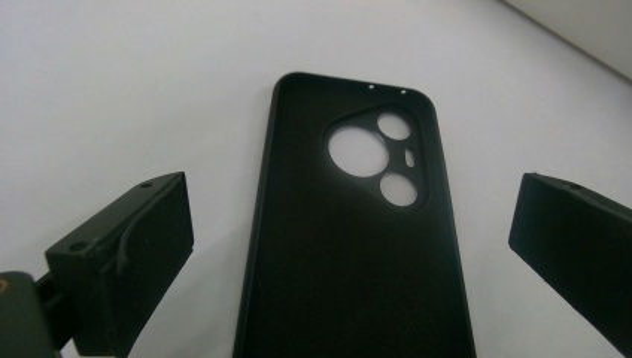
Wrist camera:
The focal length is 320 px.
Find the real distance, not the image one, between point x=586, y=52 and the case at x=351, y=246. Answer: 9.3 inches
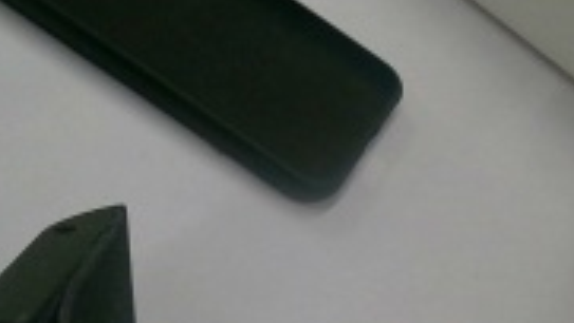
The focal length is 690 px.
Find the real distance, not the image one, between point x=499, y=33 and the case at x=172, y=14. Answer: 6.1 inches
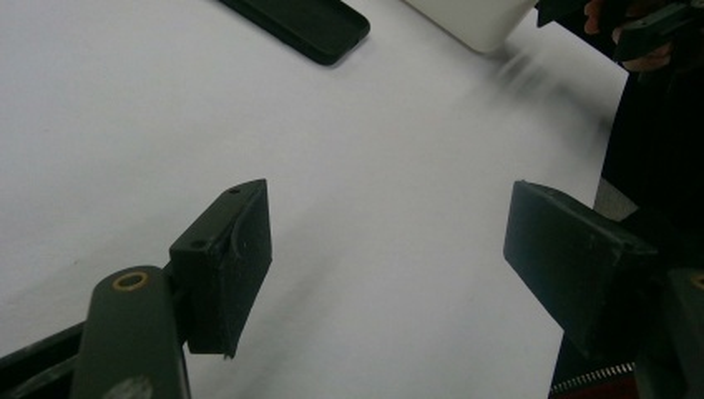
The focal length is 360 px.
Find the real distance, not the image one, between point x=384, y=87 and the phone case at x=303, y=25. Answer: 3.0 inches
